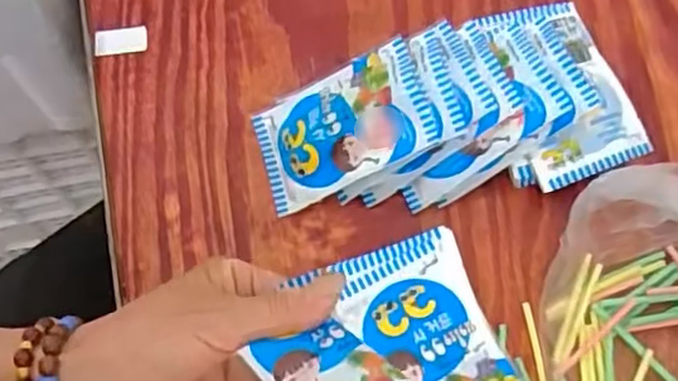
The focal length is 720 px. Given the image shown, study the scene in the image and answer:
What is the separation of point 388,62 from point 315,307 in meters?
0.150

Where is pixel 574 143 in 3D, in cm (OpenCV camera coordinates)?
(13.1, -2.6, 39.8)

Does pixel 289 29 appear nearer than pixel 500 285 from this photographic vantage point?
No

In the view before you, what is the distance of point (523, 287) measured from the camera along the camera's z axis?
39.7 cm

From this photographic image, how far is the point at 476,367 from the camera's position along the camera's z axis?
370 mm

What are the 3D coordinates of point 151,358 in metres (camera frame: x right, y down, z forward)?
(-0.079, 0.071, 0.300)

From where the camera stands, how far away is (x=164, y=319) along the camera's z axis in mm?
309

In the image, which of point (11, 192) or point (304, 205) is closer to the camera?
point (304, 205)

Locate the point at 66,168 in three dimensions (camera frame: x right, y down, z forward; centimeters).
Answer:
(-32.0, -2.6, 83.9)

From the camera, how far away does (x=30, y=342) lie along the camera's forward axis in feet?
0.998

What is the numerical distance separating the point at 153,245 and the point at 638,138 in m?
0.281

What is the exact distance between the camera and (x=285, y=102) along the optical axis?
431mm

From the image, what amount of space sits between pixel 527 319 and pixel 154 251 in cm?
21.1

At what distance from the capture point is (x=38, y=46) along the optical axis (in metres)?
0.509

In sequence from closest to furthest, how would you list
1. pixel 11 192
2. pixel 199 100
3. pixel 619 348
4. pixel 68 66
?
pixel 619 348
pixel 199 100
pixel 68 66
pixel 11 192

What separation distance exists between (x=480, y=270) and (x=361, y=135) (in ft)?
0.331

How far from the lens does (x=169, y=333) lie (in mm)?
302

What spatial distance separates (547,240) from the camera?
0.409 m

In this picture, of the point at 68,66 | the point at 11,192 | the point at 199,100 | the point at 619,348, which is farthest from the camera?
the point at 11,192

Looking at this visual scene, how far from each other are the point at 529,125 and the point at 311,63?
0.144 metres

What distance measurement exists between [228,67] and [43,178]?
49.7cm

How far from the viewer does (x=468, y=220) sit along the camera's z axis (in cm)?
41.2
